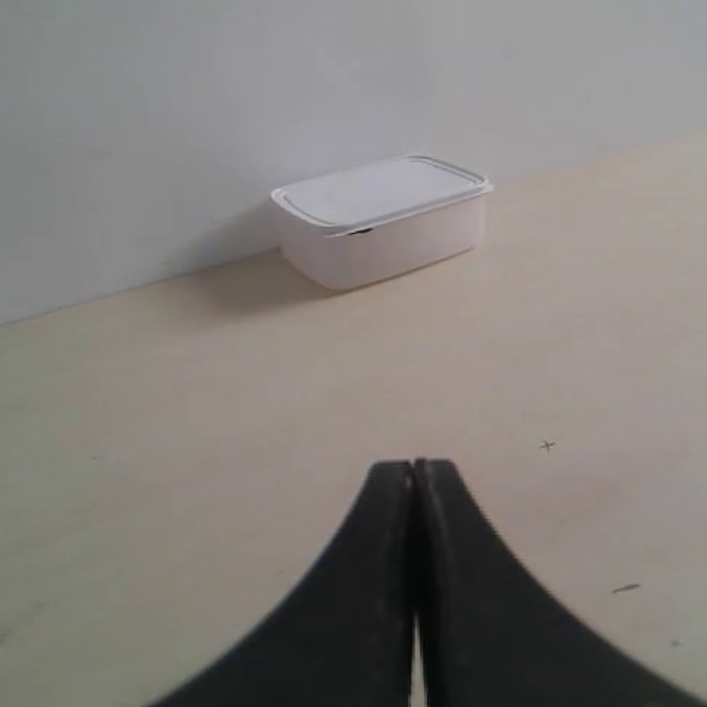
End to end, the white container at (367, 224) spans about 0.20 m.
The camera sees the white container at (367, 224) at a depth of 0.60 m.
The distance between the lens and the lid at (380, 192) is 0.65 m.
